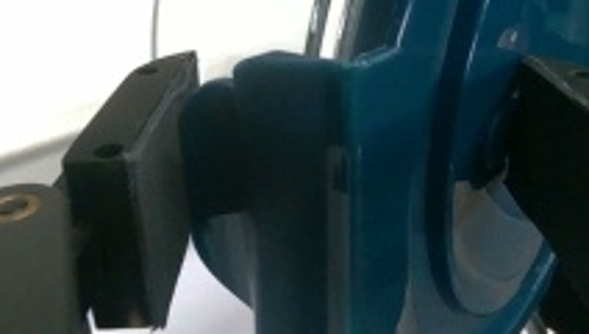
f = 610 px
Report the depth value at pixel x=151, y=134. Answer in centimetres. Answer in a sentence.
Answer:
I'd estimate 8.2 cm.
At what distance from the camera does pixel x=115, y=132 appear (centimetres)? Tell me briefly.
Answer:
Estimated at 8.2 cm.
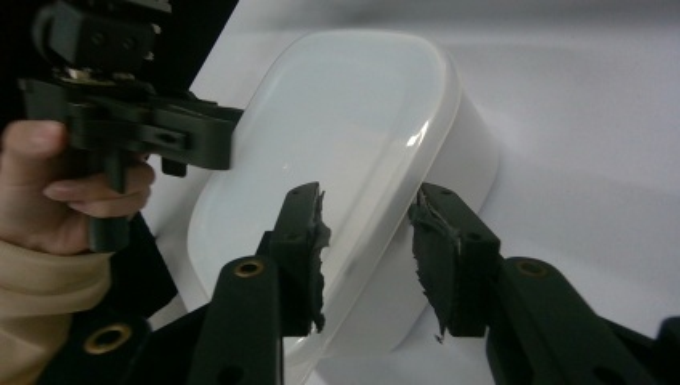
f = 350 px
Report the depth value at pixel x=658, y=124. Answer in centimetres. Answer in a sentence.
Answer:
I'd estimate 11.9 cm.
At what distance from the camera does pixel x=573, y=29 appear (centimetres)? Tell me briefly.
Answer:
Estimated at 14.9 cm.
